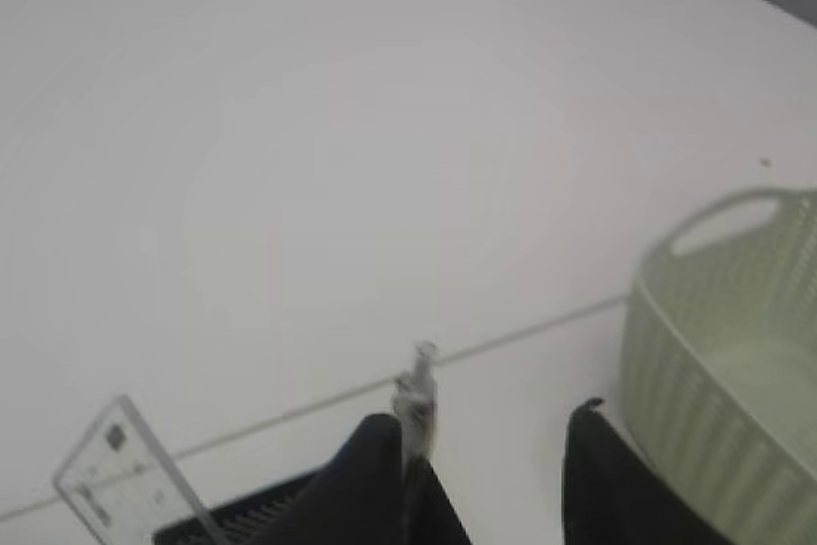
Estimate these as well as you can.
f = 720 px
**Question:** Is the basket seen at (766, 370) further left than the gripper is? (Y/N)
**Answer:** N.

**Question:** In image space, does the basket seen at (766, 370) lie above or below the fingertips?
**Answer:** Above.

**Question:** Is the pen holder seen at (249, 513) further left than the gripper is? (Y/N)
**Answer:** Y.

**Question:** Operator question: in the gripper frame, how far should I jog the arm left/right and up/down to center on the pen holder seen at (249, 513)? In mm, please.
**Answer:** Left: 59 millimetres; down: 51 millimetres.

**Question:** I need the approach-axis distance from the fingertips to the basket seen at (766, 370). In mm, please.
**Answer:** 233 millimetres.

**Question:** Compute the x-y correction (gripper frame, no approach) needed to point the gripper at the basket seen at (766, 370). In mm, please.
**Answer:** Right: 149 millimetres; down: 109 millimetres.

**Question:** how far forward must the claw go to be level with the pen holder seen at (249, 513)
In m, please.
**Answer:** 0.050 metres.

